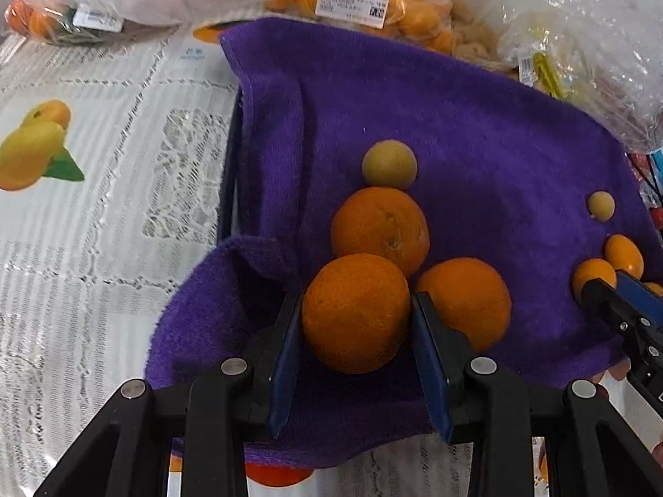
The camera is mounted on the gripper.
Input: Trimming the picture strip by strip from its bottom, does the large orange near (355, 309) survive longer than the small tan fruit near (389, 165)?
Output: No.
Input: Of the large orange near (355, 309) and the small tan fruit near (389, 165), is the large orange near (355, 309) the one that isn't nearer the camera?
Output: No.
